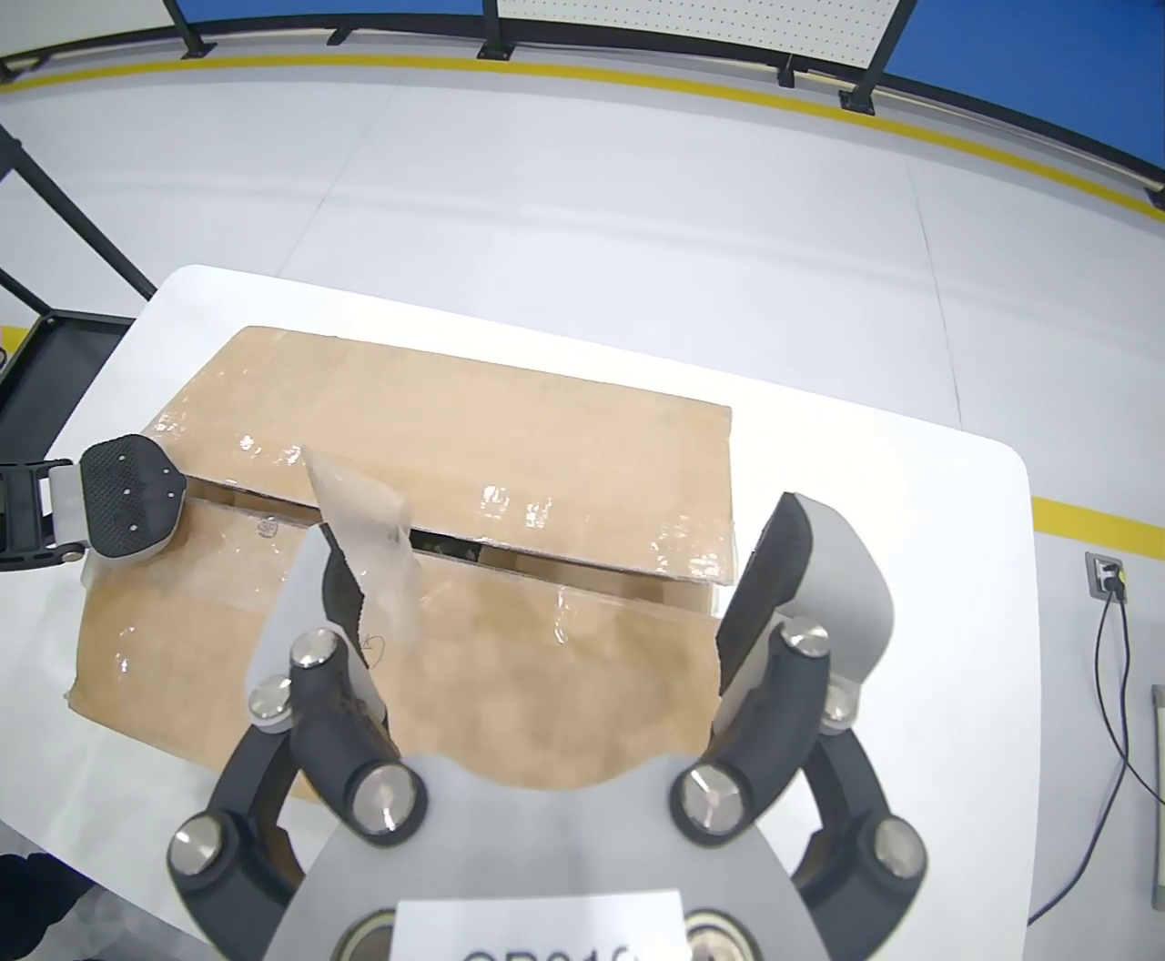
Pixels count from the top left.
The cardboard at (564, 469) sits 24.1 cm from the camera.
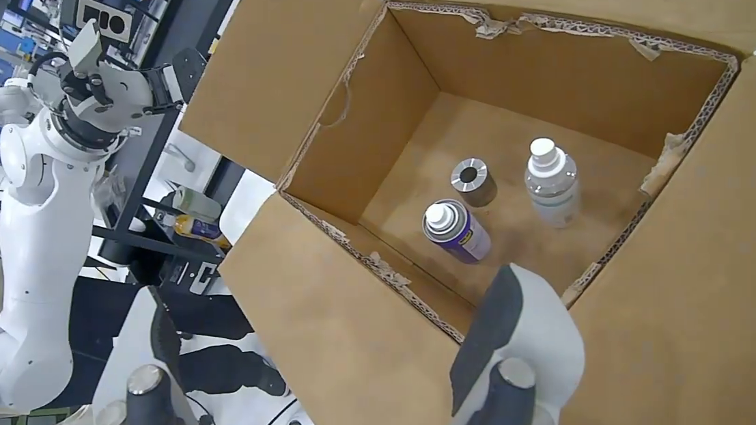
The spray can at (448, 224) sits 30.5 cm from the camera.
